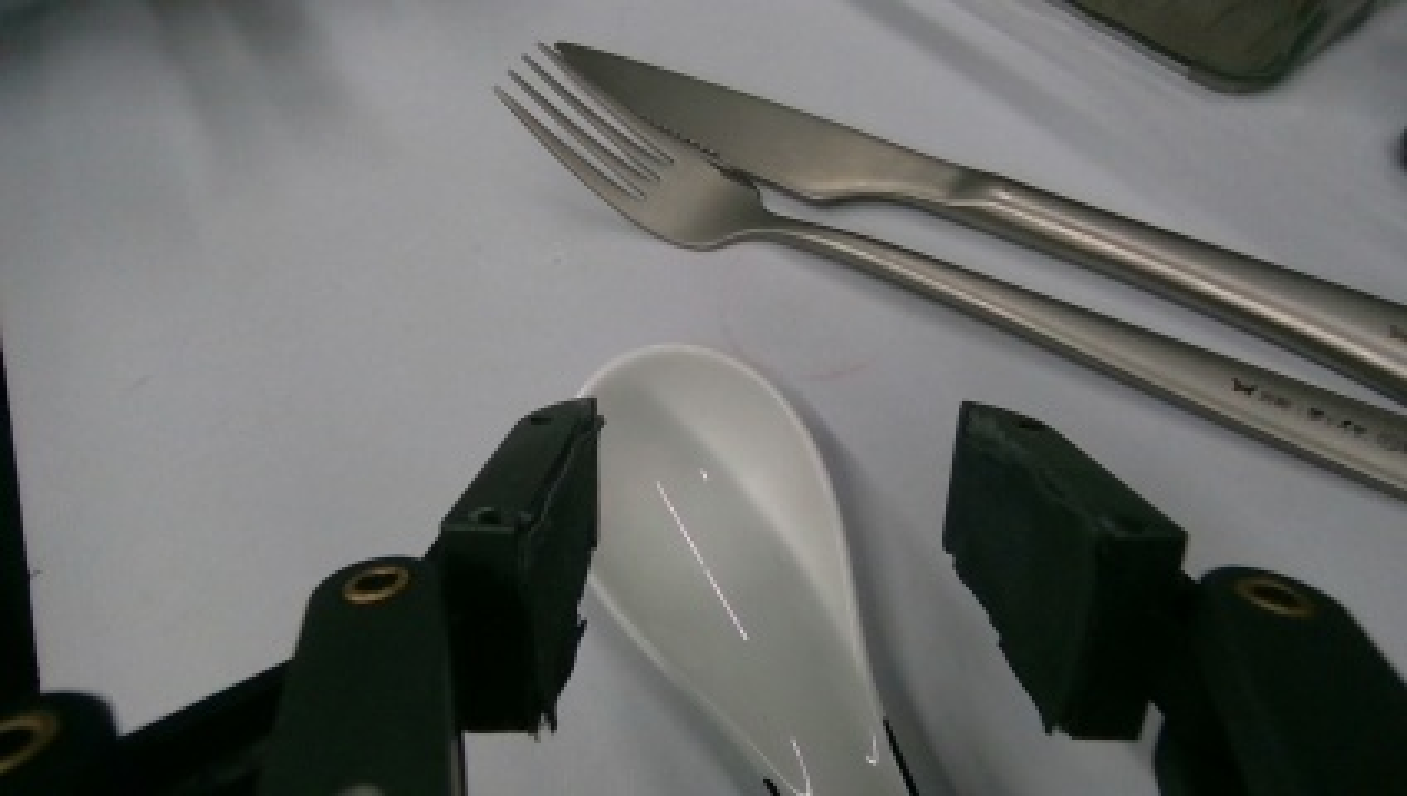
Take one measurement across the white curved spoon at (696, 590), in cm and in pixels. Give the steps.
Actual size ≈ 3.8 cm
Edges: (611, 611), (846, 554)
Size in pixels = √((846 − 611)² + (611 − 554)²) = 242 px
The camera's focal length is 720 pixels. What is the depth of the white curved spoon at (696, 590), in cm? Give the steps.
Distance from the camera = focal length × actual size ÷ size in pixels = 720 × 3.8 ÷ 242 = 11.3 cm
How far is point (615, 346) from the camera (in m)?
0.151
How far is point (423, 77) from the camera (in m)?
0.212
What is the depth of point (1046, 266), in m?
0.140
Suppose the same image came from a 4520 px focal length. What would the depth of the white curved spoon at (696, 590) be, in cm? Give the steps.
Distance from the camera = focal length × actual size ÷ size in pixels = 4520 × 3.8 ÷ 242 = 71.0 cm
